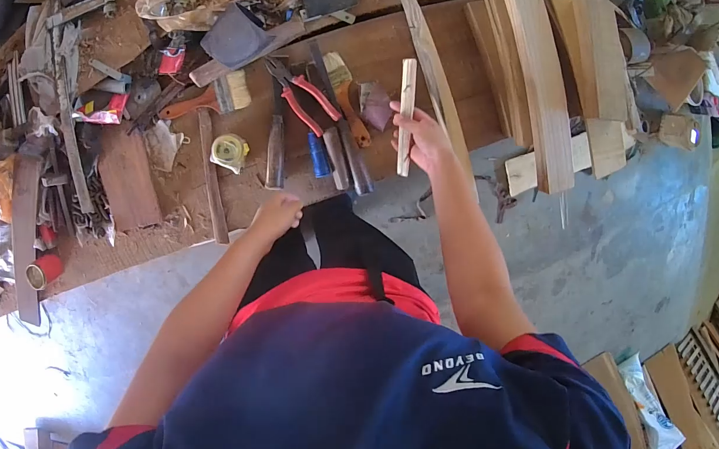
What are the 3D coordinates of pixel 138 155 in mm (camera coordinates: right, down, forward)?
(-441, -141, 618)

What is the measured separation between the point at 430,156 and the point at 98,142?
65.3 cm

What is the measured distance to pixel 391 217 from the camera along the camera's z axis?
4.542 feet

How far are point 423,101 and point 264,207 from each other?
0.36 metres

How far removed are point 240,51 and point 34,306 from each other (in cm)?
90.0

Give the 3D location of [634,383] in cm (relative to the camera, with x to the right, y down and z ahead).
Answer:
(180.4, 98.9, 164.1)

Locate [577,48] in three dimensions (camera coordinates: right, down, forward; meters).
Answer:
(0.444, -0.344, 0.558)

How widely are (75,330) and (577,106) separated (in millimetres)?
2304

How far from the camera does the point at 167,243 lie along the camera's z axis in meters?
0.71

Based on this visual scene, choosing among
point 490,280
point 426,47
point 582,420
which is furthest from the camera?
point 426,47

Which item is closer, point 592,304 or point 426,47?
point 426,47

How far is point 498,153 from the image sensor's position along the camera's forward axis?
137.3 centimetres

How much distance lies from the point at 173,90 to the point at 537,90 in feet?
2.27

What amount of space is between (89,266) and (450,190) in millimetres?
839

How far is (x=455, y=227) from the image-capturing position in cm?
48.5

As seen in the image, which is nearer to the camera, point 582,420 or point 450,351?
point 582,420

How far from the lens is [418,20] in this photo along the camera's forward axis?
0.58 meters

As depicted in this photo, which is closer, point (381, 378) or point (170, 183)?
point (381, 378)

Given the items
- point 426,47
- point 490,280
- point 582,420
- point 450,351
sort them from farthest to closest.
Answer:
point 426,47 → point 490,280 → point 450,351 → point 582,420

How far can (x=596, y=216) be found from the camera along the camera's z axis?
151.5cm

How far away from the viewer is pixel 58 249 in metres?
0.68

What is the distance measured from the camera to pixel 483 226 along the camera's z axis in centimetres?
47.2

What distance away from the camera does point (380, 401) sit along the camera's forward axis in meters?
0.21
